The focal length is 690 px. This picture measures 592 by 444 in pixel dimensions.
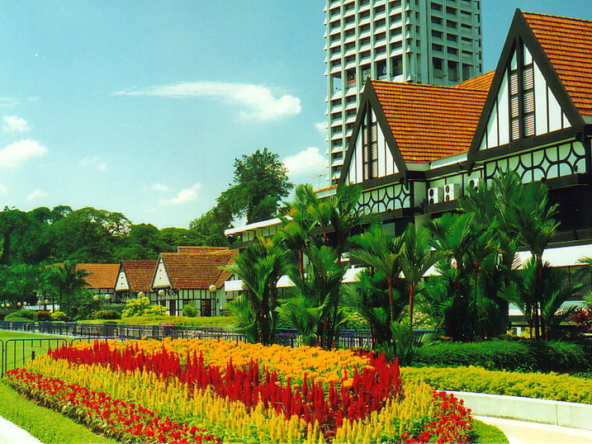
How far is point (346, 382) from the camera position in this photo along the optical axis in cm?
962

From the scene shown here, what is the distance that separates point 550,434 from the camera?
1047 cm

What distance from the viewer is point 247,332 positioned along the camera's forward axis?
58.7ft

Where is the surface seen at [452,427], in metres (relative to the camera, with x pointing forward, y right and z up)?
(8.31, 1.88, -2.47)

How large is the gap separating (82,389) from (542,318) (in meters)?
10.2

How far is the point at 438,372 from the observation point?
13.7 m

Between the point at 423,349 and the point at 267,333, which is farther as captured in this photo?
the point at 267,333

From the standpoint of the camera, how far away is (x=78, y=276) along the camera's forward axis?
75503 mm

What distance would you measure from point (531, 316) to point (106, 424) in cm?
1034

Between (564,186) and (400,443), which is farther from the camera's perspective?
(564,186)

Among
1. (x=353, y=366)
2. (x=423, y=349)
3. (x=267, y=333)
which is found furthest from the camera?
(x=267, y=333)

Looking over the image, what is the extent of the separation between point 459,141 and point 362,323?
447 inches

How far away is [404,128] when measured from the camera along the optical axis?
34815 millimetres

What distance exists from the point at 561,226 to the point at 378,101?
1229 centimetres

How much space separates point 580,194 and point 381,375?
1815 cm

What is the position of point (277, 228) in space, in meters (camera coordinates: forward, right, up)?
(18.86, -0.49, -0.17)

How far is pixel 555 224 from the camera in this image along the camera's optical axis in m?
16.3

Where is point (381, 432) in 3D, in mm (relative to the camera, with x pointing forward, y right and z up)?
(7932, 975, -2410)

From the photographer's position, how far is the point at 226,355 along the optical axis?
44.3 feet

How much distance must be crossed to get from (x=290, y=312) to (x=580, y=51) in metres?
17.7

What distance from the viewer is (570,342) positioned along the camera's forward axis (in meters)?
15.6

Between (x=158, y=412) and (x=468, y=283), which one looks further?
(x=468, y=283)

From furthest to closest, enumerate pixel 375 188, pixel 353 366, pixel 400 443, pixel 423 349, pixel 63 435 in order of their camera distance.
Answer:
pixel 375 188 > pixel 423 349 > pixel 353 366 > pixel 63 435 > pixel 400 443
